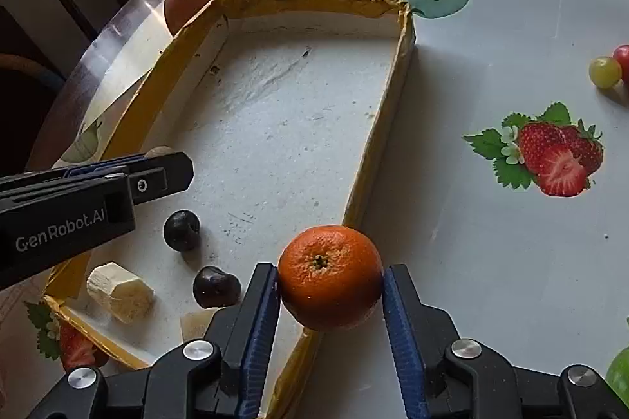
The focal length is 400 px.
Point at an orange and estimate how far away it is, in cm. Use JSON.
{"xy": [330, 268], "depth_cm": 11.5}
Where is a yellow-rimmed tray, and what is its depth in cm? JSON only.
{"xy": [277, 88], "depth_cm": 30.8}
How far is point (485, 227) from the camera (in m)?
0.214
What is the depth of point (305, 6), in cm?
31.1
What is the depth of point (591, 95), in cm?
23.7
